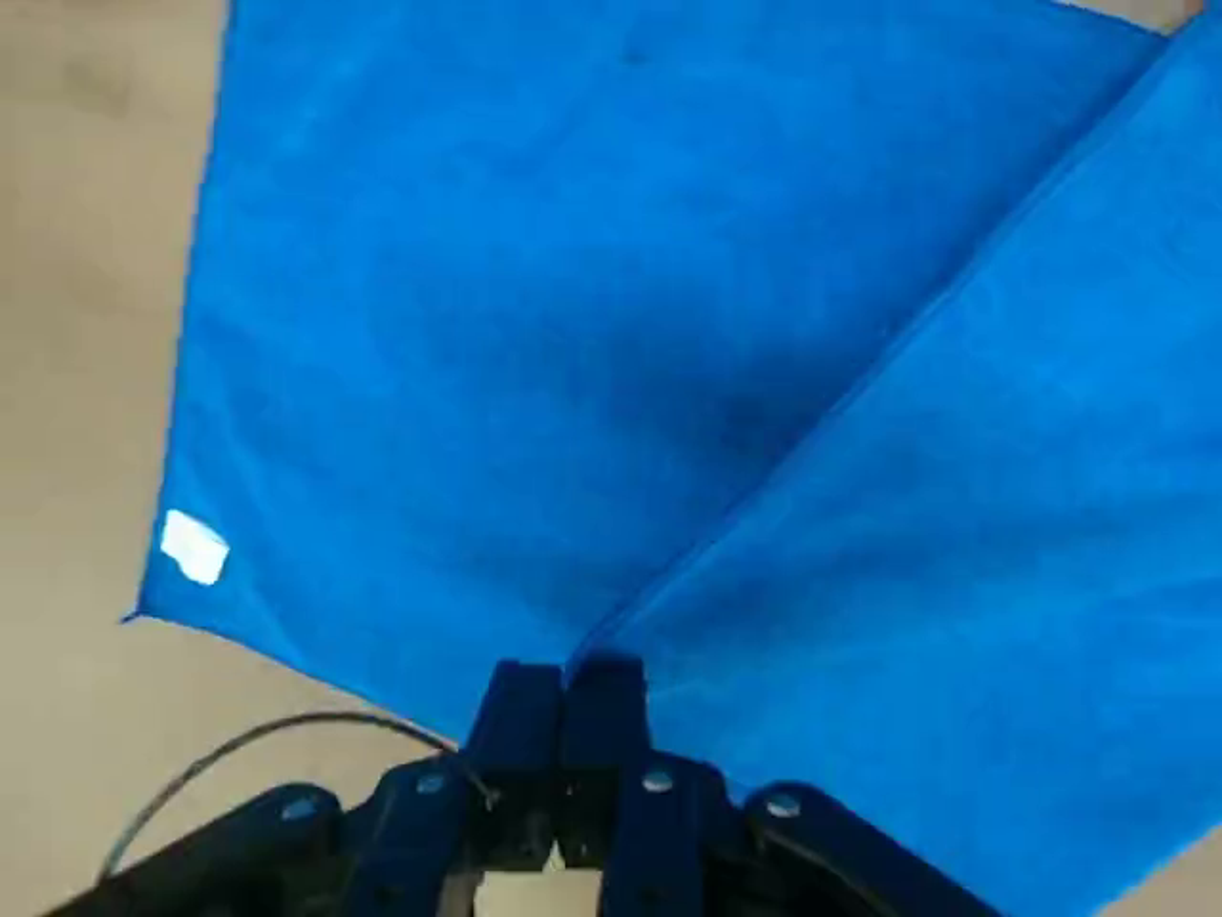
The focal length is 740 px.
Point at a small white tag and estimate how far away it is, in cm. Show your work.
Location: (201, 553)
Edges: (162, 534), (222, 564)
Apparent size = √((222 − 162)² + (564 − 534)²) = 67 px
True size ≈ 3.2 cm
Depth = focal length × true size ÷ apparent size = 740 × 3.2 ÷ 67 = 35.3 cm
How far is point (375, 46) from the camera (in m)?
0.259
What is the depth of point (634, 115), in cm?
24.9
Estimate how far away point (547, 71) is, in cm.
25.0
